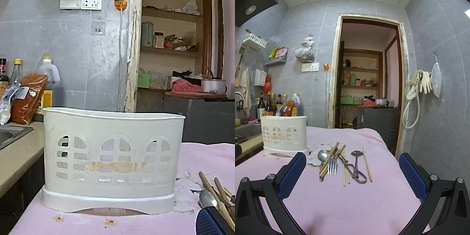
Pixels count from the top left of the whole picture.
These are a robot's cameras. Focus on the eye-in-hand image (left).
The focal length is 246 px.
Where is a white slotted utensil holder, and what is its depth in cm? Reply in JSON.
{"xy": [114, 162], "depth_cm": 29.6}
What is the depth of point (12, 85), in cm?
86.6
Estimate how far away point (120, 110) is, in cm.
99.2
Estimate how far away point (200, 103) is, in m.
1.299
